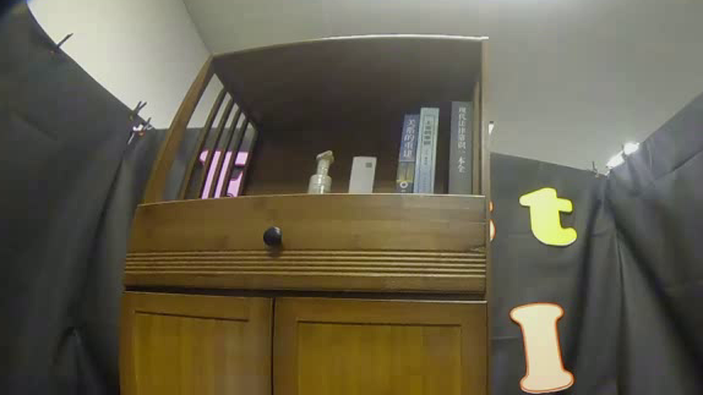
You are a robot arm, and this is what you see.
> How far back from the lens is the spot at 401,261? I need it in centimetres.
48.3 cm.
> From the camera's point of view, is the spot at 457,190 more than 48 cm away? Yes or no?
yes
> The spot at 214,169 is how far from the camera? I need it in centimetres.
Maybe 87.9 cm.
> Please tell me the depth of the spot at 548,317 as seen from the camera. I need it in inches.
Approximately 40.4 in.
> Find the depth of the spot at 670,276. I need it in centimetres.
About 75.7 cm.
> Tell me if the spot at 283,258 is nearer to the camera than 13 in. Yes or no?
no
